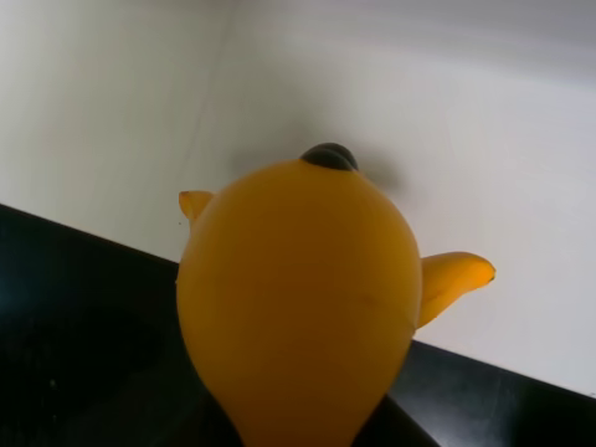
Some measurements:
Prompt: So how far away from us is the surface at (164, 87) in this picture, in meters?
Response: 0.221 m

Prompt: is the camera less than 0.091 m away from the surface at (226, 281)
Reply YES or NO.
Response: YES

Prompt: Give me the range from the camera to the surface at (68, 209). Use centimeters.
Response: 22.0 cm

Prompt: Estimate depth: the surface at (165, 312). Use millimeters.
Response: 299 mm

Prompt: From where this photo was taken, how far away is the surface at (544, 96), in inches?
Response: 7.7 in

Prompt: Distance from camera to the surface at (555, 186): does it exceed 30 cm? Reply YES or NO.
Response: NO

